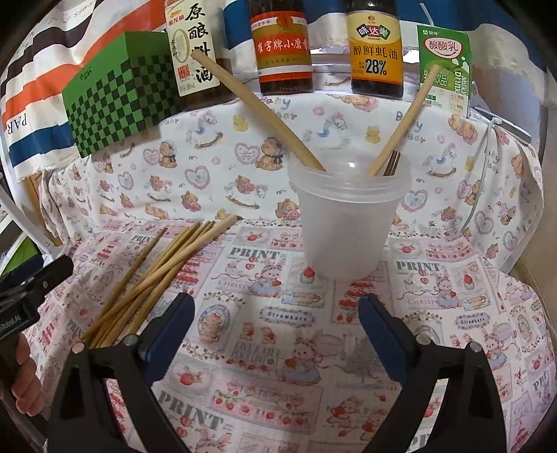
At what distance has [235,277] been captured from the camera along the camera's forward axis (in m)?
0.198

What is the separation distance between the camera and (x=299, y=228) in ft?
0.807

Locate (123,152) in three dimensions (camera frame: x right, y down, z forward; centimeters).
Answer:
(-21.5, -11.5, 22.4)

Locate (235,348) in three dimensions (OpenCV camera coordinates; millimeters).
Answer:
(-31, 85, 141)

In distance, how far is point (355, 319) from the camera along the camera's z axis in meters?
0.150

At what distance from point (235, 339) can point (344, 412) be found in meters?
0.097

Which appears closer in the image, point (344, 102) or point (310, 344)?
point (310, 344)

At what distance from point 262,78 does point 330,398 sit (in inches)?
11.44

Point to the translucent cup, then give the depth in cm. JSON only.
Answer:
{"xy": [347, 223], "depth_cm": 13.6}

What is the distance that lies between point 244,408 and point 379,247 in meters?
0.158

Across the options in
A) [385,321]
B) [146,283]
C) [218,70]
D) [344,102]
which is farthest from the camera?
[146,283]

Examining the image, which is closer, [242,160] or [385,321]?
[385,321]

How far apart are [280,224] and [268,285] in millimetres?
89

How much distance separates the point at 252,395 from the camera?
0.112 meters

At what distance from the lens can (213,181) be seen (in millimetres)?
242

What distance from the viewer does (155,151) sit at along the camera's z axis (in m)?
0.222

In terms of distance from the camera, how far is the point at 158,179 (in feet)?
0.823

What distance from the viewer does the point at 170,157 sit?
22.7 cm
